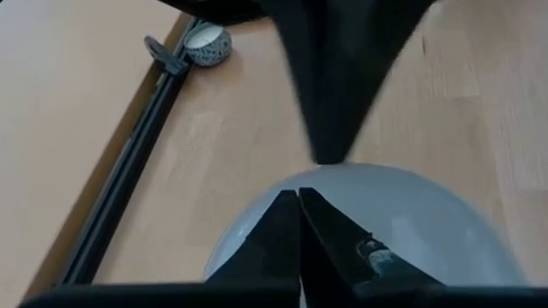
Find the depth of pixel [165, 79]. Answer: 47.4 centimetres.
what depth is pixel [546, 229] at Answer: 25.7 centimetres.
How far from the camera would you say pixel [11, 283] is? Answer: 36.7 centimetres.
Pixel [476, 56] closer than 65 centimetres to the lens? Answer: Yes.
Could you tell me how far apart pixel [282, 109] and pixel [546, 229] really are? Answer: 24.8 centimetres.
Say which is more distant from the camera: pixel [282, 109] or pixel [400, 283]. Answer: Pixel [282, 109].
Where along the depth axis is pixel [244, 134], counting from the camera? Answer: 39.8 centimetres.
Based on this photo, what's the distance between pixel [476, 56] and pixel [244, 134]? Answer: 24.2 centimetres.
